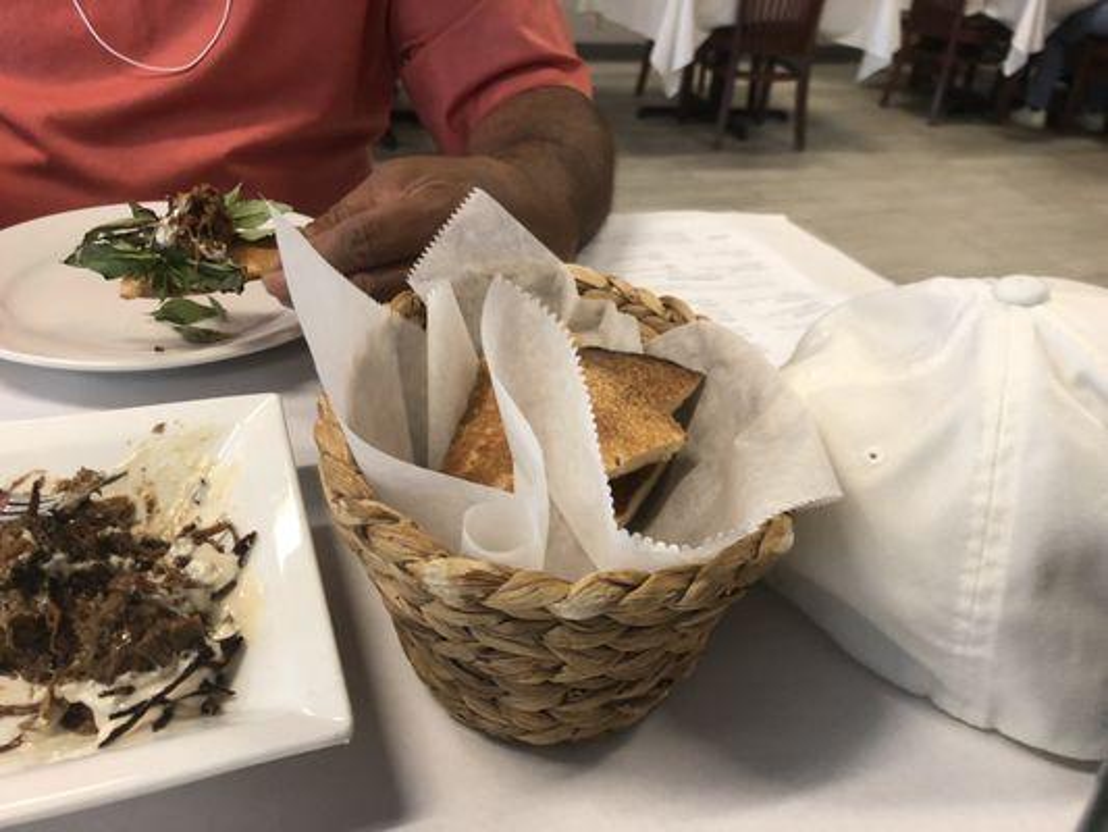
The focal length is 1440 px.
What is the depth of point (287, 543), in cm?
54.3
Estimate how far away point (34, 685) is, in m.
0.502
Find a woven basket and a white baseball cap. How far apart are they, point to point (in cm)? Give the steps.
Woven basket: at (541, 614), depth ≈ 44.9 cm
White baseball cap: at (967, 498), depth ≈ 49.3 cm
Gap in the image plane ≈ 14.9 cm
Depth gap = 49.3 - 44.9 = 4.4 cm
Straight-line distance = √(gap in the image plane² + depth gap²) = √(14.9² + 4.4²) = 15.5 cm
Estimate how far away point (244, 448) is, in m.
0.598
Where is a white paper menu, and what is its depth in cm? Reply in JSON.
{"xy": [714, 273], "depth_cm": 84.5}
